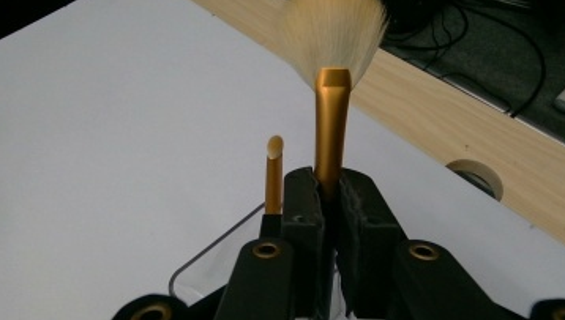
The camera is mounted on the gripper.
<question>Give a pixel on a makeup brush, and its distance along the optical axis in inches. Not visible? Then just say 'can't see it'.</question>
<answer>(x=332, y=100), 3.4 in</answer>
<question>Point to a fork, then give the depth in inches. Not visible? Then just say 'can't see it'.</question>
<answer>can't see it</answer>
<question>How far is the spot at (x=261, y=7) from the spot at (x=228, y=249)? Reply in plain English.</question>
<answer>Estimated: 15.7 in.</answer>
